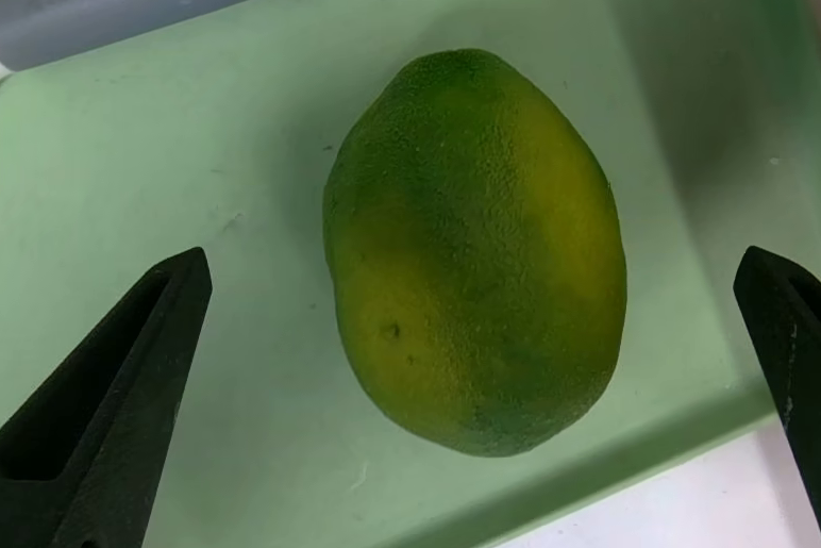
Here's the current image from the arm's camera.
the depth move for the green tray @ <252, 381> to reach the green fruit @ <475, 253>, relative to the camera, is closer
The side of the image the green fruit @ <475, 253> must move toward to reach the green tray @ <252, 381> is the left.
The green fruit @ <475, 253> is the target; the vertical direction the green tray @ <252, 381> needs to travel in the image is up.
